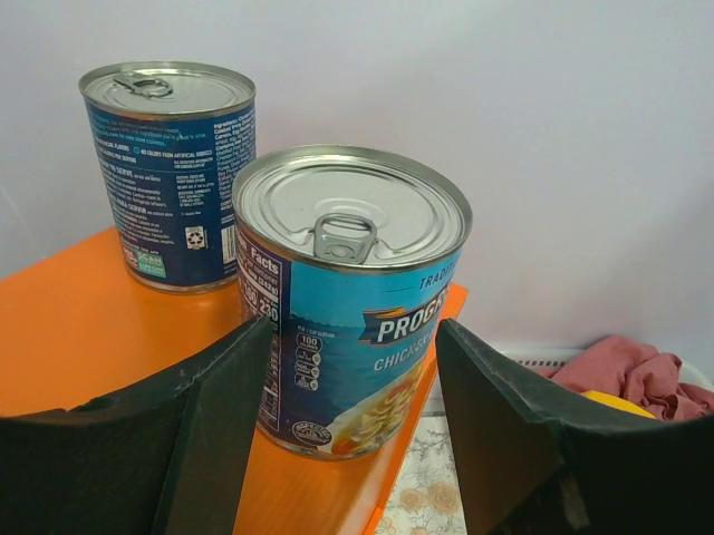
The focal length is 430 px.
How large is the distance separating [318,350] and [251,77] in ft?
0.93

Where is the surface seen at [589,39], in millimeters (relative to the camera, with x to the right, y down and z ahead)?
(191, -195, 357)

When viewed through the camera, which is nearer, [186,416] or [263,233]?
[186,416]

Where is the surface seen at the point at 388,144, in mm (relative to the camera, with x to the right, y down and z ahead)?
(27, -118, 395)

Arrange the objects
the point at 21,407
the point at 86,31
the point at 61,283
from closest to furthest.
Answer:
the point at 21,407
the point at 61,283
the point at 86,31

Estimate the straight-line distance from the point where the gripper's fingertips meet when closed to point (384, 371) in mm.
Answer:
22

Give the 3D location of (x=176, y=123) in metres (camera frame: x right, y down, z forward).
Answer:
(-0.083, -0.069, 0.196)

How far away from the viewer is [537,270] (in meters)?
0.51

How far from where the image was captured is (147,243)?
23.7 centimetres

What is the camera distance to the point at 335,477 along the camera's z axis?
0.603ft

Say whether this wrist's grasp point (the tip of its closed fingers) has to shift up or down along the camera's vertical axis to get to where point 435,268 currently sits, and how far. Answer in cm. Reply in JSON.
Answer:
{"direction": "up", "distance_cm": 2.0}

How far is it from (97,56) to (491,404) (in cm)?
38.0

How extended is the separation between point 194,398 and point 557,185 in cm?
44.4

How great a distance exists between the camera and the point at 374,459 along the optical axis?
19.3cm

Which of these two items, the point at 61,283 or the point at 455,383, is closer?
the point at 455,383

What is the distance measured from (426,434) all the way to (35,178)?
53.2 cm

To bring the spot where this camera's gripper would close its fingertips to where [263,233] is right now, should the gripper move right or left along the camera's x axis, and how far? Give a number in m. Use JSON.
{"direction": "left", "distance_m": 0.025}

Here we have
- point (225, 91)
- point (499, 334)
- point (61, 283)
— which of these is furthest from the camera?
point (499, 334)

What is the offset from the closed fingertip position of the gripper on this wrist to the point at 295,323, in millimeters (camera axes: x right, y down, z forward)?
(-17, -2, -7)

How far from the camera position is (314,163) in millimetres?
169

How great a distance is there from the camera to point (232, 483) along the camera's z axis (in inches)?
4.34

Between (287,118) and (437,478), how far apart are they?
46.1cm

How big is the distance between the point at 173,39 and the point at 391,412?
31.6cm

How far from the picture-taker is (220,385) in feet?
0.33

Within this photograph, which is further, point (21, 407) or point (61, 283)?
point (61, 283)

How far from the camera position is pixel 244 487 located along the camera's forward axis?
177 millimetres

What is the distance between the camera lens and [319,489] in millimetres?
180
